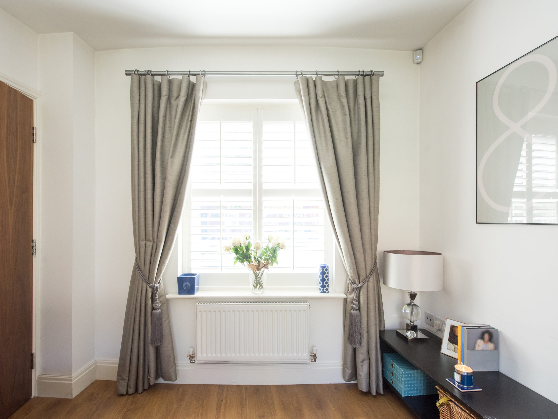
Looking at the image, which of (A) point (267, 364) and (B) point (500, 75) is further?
(A) point (267, 364)

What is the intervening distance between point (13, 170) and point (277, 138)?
1.90 m

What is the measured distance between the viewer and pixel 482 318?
5.77ft

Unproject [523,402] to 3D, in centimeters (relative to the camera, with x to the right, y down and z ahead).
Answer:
(114, 90, 135)

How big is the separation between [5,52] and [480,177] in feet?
10.4

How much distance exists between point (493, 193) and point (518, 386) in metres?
1.02

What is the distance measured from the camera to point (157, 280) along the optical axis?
2.16 meters

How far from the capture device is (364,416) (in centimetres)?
189

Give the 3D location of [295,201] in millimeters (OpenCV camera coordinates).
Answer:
(138, -70, 2456)

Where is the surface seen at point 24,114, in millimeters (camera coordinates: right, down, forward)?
(-1804, -674, 1989)

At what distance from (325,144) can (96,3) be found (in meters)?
1.80

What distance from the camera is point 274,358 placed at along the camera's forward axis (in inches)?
86.8

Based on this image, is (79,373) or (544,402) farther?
(79,373)

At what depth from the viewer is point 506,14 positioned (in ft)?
5.36

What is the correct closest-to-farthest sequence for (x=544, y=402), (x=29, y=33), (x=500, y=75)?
(x=544, y=402) < (x=500, y=75) < (x=29, y=33)

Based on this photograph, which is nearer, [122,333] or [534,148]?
[534,148]

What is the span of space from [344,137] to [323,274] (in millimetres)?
1092

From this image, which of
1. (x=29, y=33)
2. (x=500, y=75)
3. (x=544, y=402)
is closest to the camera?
(x=544, y=402)

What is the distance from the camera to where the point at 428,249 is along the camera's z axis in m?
2.27

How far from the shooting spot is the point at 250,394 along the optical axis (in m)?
2.13

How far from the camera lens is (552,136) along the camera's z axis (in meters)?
1.37

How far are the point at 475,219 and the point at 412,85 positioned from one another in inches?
49.4

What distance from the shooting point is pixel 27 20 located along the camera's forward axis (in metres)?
1.99
